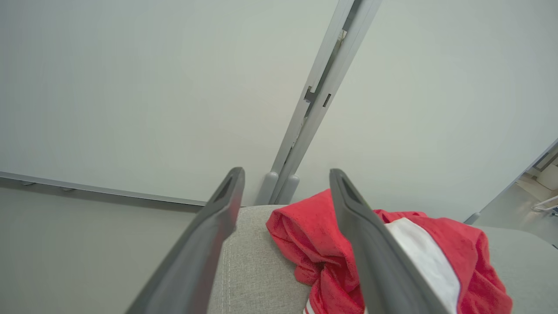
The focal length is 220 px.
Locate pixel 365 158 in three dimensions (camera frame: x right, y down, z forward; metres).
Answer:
(0.277, 0.004, 0.671)

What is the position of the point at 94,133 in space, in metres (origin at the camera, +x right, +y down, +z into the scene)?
(-0.438, -0.055, 0.494)

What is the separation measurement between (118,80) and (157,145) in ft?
0.553

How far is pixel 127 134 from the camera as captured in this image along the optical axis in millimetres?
509

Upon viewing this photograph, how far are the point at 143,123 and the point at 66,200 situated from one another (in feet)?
1.182

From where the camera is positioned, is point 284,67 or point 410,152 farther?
point 410,152

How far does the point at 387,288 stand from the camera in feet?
0.184

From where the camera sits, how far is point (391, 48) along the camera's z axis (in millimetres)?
494

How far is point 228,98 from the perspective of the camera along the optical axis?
50.4 cm

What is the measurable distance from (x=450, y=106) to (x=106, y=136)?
3.051 feet

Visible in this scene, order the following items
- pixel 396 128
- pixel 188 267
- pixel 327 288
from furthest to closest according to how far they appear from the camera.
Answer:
pixel 396 128
pixel 327 288
pixel 188 267

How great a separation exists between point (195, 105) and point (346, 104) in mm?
380

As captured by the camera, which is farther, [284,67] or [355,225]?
[284,67]

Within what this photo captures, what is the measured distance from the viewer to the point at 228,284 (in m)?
0.253

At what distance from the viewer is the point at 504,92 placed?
1.995 feet

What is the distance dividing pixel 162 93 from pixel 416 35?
59.8 cm

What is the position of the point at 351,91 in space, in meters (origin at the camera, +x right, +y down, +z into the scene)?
(0.187, -0.167, 0.542)

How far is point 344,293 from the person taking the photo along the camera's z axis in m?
0.206

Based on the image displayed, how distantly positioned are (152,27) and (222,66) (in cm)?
14.7

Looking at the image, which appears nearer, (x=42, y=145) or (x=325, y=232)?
(x=325, y=232)

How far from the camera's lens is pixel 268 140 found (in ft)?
1.922

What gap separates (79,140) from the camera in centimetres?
49.7

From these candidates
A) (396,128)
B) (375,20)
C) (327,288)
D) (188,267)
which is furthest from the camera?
(396,128)
